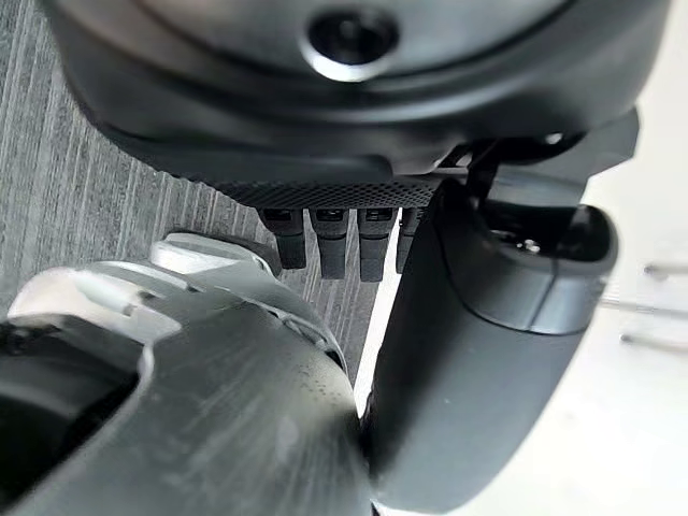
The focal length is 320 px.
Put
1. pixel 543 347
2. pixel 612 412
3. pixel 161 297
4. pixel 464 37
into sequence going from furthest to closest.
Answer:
pixel 612 412, pixel 161 297, pixel 543 347, pixel 464 37

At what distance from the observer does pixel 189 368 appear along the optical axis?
79 mm

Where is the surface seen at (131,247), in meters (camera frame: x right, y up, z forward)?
(-0.344, 0.033, 0.491)

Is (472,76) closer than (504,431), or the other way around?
(472,76)

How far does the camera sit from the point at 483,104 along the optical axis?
4.7 cm

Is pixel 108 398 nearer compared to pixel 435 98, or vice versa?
pixel 435 98

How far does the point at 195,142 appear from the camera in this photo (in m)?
0.056

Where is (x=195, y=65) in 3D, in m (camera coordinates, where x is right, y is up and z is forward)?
(-0.023, 0.028, 0.045)

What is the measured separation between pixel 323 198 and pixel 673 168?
1.168 ft

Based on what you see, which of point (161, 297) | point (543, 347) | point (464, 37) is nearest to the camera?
point (464, 37)

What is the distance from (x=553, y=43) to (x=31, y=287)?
0.550 ft

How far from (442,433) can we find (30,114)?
609 millimetres

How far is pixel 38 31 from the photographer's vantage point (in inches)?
15.74

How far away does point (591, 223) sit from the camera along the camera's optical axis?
0.065 m

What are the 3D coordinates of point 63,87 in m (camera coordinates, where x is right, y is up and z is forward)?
(-0.388, 0.238, 0.420)

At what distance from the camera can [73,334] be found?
0.081 metres

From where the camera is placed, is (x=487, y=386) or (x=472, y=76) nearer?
(x=472, y=76)

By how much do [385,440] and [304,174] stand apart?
0.071 m

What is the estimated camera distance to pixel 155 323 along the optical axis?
96mm

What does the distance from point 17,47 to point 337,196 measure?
0.580 metres

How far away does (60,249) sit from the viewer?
45.9cm

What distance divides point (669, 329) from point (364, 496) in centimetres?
31.3

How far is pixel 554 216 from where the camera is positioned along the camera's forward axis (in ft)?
0.211
